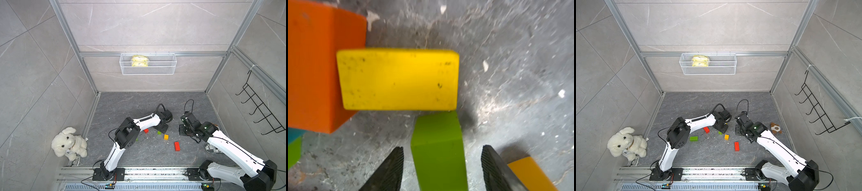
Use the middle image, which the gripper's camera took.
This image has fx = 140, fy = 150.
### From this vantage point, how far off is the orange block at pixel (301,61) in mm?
approx. 62 mm

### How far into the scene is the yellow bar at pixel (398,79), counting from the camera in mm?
approx. 66 mm

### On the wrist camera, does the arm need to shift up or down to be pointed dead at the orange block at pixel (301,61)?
up

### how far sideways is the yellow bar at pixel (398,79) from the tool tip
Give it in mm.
21 mm to the left

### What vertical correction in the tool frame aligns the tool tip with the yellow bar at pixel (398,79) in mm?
58 mm up

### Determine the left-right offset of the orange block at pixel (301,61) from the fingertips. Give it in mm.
64 mm to the left

